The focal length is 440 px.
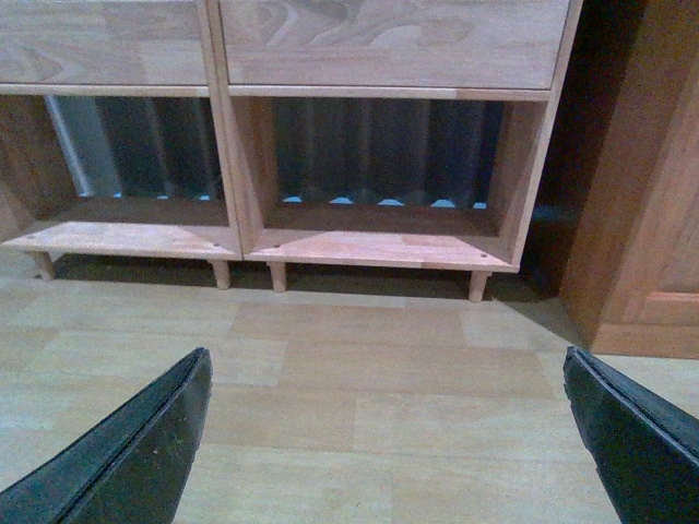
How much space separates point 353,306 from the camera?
101.7 cm

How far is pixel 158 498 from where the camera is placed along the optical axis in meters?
0.079

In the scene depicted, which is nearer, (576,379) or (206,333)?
(576,379)

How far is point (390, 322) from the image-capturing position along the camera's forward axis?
97.1cm

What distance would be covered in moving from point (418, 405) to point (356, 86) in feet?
1.892

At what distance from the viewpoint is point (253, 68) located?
0.762 metres

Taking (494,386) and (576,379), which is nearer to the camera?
(576,379)

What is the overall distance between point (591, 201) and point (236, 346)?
2.568 feet

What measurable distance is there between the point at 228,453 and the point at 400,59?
0.711 metres

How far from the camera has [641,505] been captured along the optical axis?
78 millimetres

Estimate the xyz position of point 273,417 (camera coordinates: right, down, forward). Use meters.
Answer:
(-0.134, 0.264, 0.761)

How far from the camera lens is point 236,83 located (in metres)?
0.779

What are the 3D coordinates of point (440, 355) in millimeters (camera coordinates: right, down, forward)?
(186, 180, 889)

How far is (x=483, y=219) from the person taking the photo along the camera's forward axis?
1129 mm

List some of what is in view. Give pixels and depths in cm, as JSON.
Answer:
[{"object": "darker wooden cabinet", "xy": [644, 218], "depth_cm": 72.8}]

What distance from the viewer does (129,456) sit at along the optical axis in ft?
0.228

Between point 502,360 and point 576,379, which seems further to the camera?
point 502,360

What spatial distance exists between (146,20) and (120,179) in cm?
60.8
